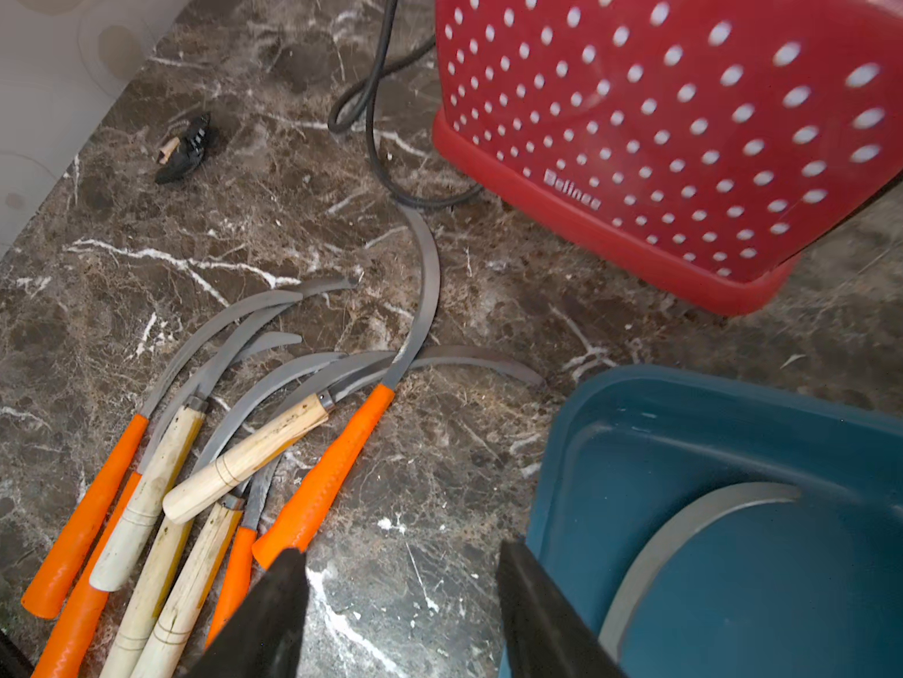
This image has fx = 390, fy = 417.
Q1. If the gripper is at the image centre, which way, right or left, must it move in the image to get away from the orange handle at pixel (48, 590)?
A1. right

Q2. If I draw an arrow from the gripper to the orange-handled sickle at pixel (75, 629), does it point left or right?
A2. left

